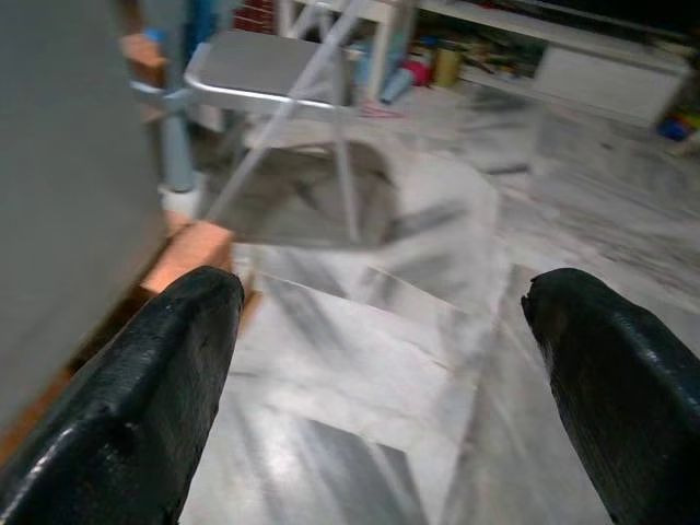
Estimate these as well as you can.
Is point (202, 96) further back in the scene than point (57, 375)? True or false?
True.
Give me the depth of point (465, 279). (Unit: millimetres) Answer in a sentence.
The distance between the camera and point (465, 279) comes out to 1128 millimetres.
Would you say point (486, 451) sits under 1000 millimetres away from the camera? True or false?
True.
